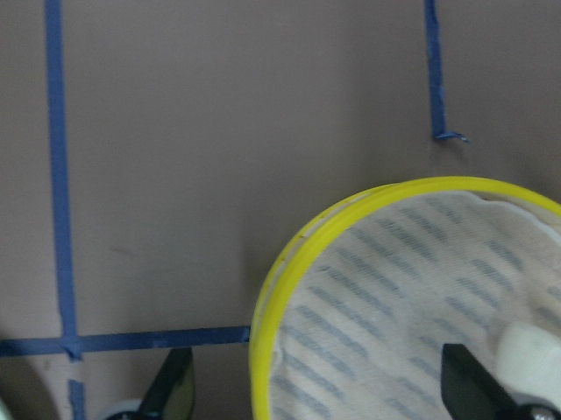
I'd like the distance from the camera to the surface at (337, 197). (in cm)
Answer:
Approx. 26.9 cm.
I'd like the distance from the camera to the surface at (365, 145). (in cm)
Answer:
Approx. 27.2 cm.
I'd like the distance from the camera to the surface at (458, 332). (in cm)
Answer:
Approx. 24.3 cm.
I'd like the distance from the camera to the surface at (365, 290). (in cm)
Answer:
Approx. 23.6 cm.
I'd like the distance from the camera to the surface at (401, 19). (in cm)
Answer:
Approx. 27.7 cm.
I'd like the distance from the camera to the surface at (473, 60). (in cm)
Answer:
Approx. 28.1 cm.
